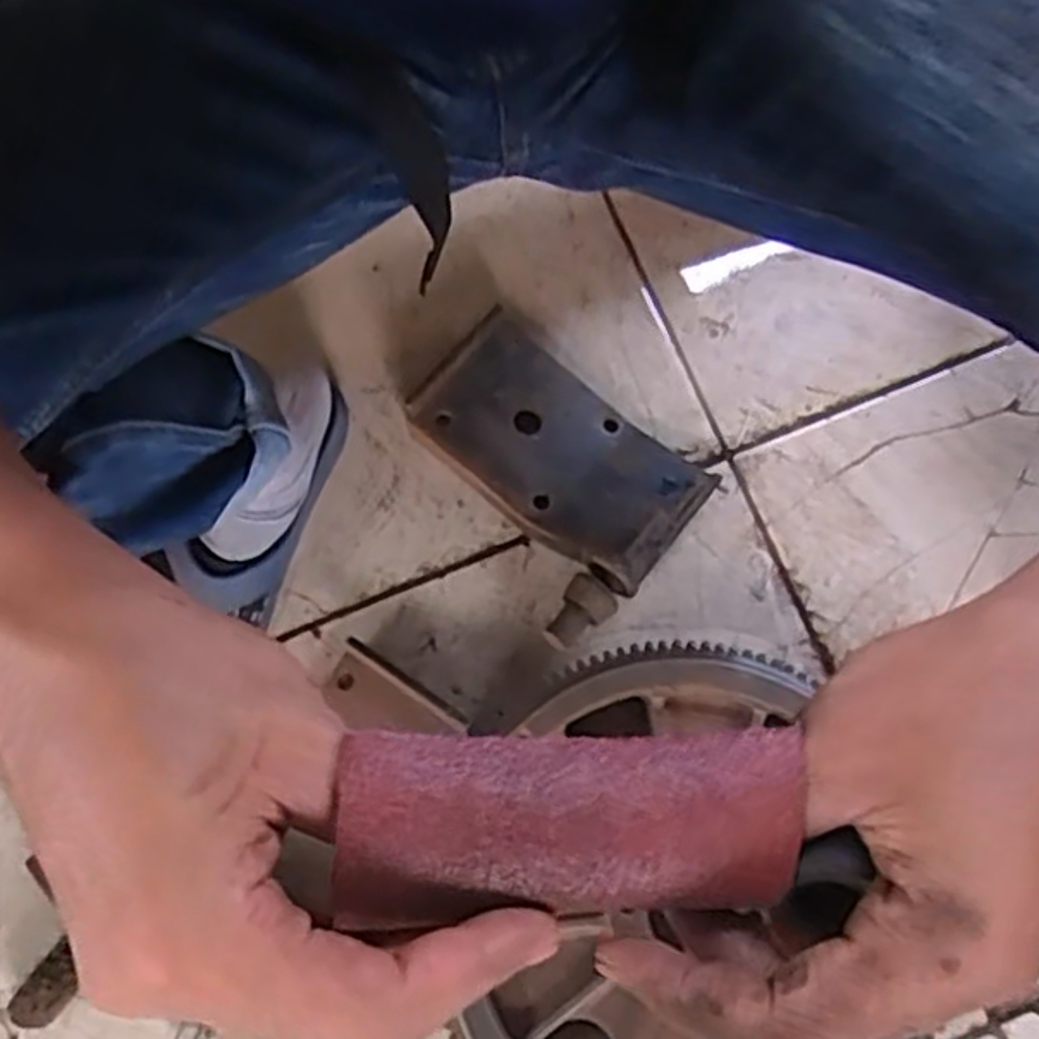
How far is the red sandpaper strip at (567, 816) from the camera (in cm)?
22.0
